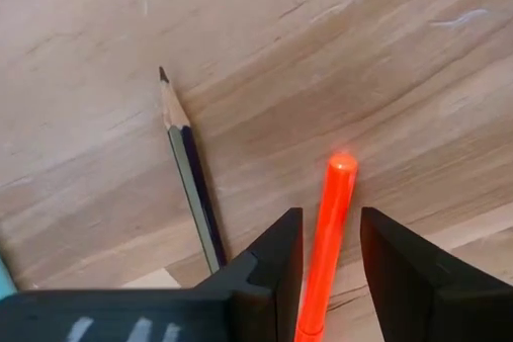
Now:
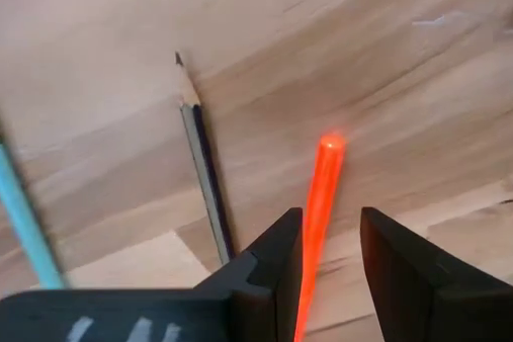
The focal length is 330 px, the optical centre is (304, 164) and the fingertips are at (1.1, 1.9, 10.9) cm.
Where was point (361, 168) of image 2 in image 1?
[374, 190]
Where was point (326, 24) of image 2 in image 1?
[331, 29]
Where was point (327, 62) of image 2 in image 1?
[333, 71]
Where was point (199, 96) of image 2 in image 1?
[189, 116]
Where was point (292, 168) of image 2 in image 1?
[297, 193]
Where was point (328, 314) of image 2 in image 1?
out of view
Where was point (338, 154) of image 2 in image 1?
[350, 175]
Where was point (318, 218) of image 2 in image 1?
[329, 244]
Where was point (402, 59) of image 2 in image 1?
[418, 65]
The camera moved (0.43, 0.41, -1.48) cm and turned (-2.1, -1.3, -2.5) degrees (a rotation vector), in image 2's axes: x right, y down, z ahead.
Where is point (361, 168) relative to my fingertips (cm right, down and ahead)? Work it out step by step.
Same point in image 1: (374, 190)
Lens distortion: small
Without the rotation = (374, 190) rotated by (2.1, 1.3, 2.5) degrees = (381, 181)
Disparity in x = 381 − 361 = 20 px
Pixels from centre = 381 − 304 = 77 px
Depth = (focal length × move right − pixels from centre × move ahead) / disparity = (330 × 0.43 − 77 × (-1.48)) / 20 = (141.9 − (-113.96)) / 20 = 255.86 / 20 = 12.8 cm
Right of the camera = (x − centre x) × depth / focal length = (361 − 304) × 12.8 / 330 = 2.2 cm
Down from the camera = (y − centre y) × depth / focal length = (168 − 164) × 12.8 / 330 = 0.2 cm
From the fingertips = (right, down, depth) − fingertips = (2.2, 0.2, 12.8) − (1.1, 1.9, 10.9) = (1.1, -1.7, 1.9) cm
Would closing now pinch that exact spot? no
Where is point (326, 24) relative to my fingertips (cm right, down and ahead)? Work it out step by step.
Same point in image 1: (331, 29)
Lens distortion: small
Without the rotation = (331, 29) rotated by (2.1, 1.3, 2.5) degrees = (345, 16)
Disparity in x = 345 − 326 = 19 px
Pixels from centre = 345 − 304 = 41 px
Depth = (focal length × move right − pixels from centre × move ahead) / disparity = (330 × 0.43 − 41 × (-1.48)) / 19 = (141.9 − (-60.68)) / 19 = 202.58 / 19 = 10.7 cm
Right of the camera = (x − centre x) × depth / focal length = (326 − 304) × 10.7 / 330 = 0.7 cm
Down from the camera = (y − centre y) × depth / focal length = (24 − 164) × 10.7 / 330 = -4.5 cm
From the fingertips = (right, down, depth) − fingertips = (0.7, -4.5, 10.7) − (1.1, 1.9, 10.9) = (-0.4, -6.4, -0.2) cm
Would closing now pinch that exact spot? no
